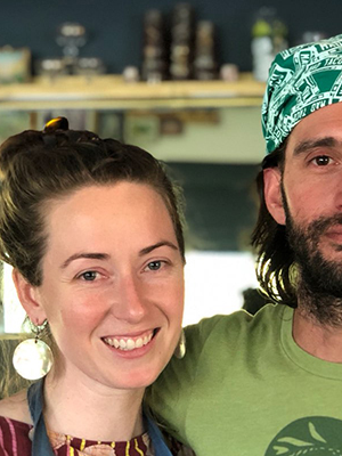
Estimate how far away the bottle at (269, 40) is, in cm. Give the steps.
Edges: (264, 7), (264, 81)
Actual span ≈ 36.6 cm
Apparent span = 81 - 7 = 74 px
Focal length ≈ 900 px
Distance from the camera = focal length × actual span / apparent span = 900 × 36.6 / 74 = 445.1 cm
